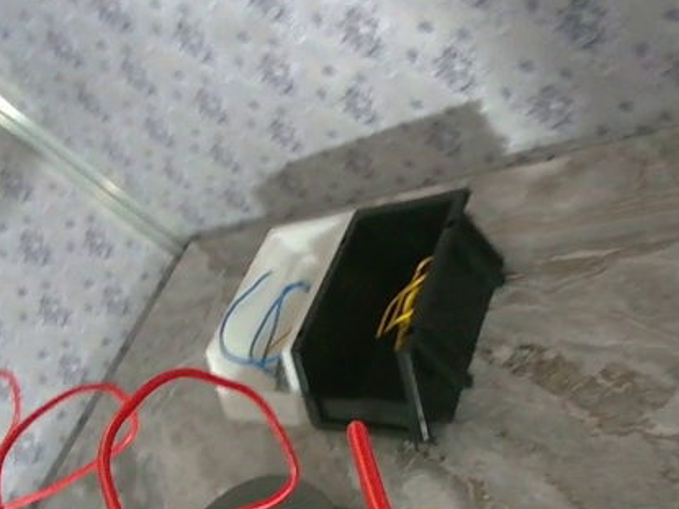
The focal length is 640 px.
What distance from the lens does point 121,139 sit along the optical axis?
86.0 cm

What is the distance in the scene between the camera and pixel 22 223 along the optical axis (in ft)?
2.95

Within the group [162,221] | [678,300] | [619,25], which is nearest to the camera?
[678,300]

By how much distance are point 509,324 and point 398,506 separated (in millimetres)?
155

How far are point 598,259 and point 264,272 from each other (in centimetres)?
31.1

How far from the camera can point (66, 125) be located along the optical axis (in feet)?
2.90

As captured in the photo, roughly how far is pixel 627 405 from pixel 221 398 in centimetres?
42.5

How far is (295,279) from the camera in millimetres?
642

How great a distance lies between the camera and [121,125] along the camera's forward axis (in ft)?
2.72

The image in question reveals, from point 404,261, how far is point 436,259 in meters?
0.12

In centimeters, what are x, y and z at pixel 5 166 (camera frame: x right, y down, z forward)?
(-43.8, -11.4, 89.5)

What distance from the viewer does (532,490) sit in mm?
372

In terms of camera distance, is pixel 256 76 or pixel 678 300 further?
pixel 256 76

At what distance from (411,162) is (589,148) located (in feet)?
0.64

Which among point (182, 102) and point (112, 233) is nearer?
point (182, 102)

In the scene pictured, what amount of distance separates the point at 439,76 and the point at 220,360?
1.041ft

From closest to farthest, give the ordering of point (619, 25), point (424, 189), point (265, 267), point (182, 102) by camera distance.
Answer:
point (619, 25) → point (265, 267) → point (424, 189) → point (182, 102)

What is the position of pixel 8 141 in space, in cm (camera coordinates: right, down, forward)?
(-43.5, -14.7, 90.0)

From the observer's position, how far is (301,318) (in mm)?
510

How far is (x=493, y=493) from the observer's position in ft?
1.28

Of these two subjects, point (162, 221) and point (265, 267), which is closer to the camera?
point (265, 267)

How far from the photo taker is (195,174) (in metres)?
0.86

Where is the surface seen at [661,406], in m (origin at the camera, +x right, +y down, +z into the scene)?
(0.188, 0.088, 0.350)
